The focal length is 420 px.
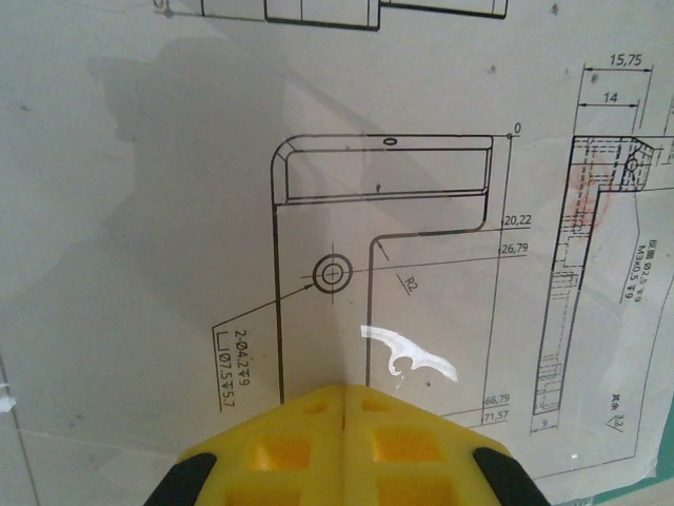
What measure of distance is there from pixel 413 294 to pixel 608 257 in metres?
0.06

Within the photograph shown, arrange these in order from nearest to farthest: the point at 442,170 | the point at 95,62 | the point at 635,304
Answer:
the point at 95,62
the point at 442,170
the point at 635,304

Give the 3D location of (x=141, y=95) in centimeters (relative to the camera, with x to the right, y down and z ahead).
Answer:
(-3.4, -2.7, 7.0)

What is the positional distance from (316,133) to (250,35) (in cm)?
2.0

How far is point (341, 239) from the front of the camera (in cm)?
8.6

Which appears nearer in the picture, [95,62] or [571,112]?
[95,62]

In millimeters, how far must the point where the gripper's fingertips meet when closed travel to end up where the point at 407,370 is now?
18

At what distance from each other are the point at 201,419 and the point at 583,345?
0.10 metres

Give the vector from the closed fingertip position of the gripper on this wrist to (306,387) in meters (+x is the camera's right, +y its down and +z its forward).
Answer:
(-0.008, -0.004, 0.000)

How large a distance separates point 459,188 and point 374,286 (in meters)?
0.03

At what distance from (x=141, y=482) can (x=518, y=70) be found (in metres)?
0.12

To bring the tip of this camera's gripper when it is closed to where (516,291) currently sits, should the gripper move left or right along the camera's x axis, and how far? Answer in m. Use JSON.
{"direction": "right", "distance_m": 0.043}

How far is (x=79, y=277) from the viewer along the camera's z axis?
3.04 inches

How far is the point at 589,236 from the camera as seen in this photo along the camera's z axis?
10.3cm

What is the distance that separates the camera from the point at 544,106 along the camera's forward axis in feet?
0.29

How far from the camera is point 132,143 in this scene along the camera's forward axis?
72 mm

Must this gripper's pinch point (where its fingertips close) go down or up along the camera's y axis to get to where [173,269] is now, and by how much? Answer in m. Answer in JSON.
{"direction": "up", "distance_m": 0.032}

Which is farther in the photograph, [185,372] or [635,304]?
[635,304]

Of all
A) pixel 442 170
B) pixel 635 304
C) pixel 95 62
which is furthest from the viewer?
pixel 635 304

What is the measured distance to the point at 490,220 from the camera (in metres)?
0.09

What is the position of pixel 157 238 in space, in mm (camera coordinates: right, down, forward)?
(-34, -3, 78)

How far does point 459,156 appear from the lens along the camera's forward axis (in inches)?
3.47

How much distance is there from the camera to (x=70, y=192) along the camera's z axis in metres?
0.07

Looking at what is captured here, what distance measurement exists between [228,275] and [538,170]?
73mm

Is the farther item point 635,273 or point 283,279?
point 635,273

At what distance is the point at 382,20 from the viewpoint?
2.98 inches

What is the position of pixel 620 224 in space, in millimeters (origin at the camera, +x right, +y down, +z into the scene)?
(72, -7, 104)
